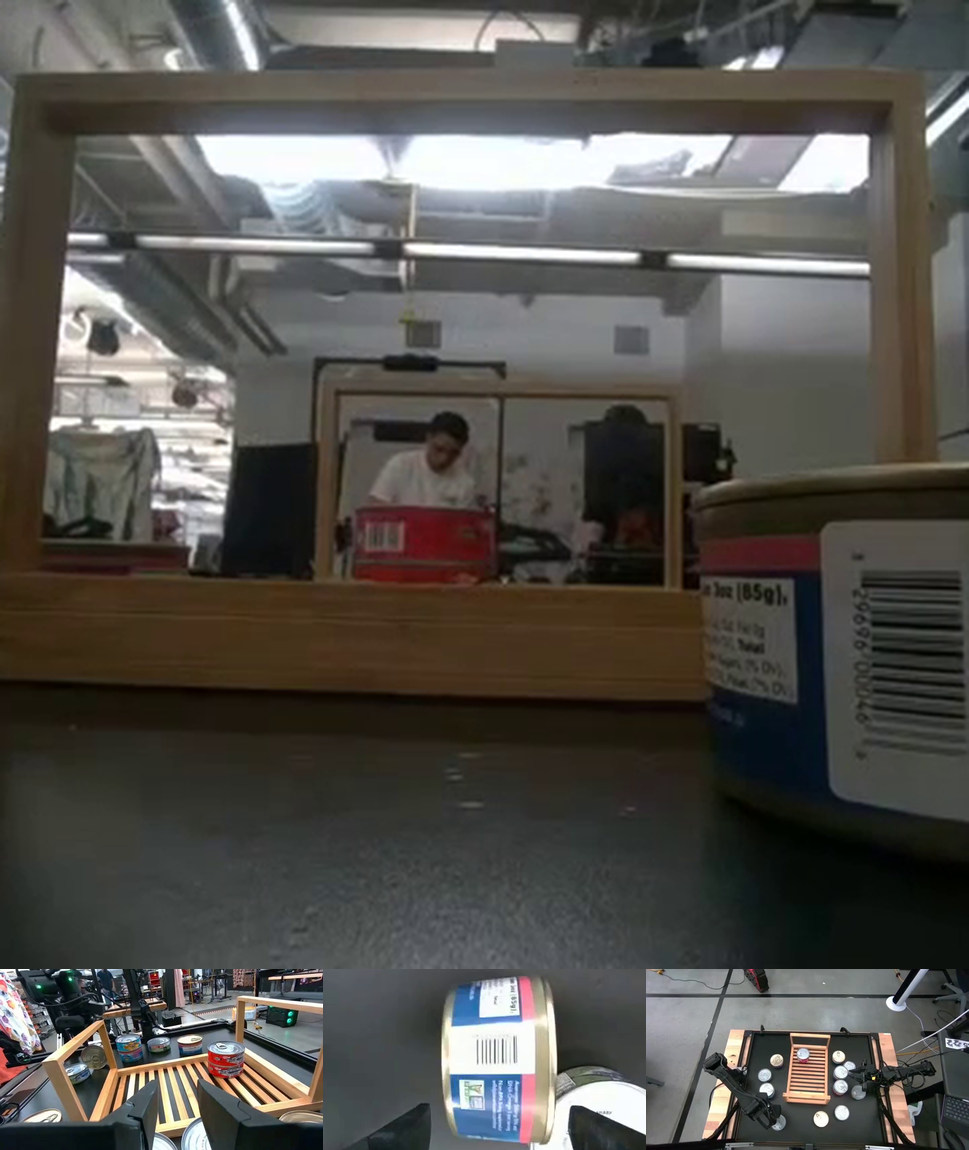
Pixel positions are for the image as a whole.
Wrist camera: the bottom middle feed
side shift to align with the upright tin @ <629, 1115> (millimeters; use signs: + is left) ... -88
viewer distance to the upright tin @ <629, 1115> (millimeters) ... 168
gripper line to the upright tin @ <629, 1115>, vertical (wrist cam) (millimeters; positive means down) ... +30
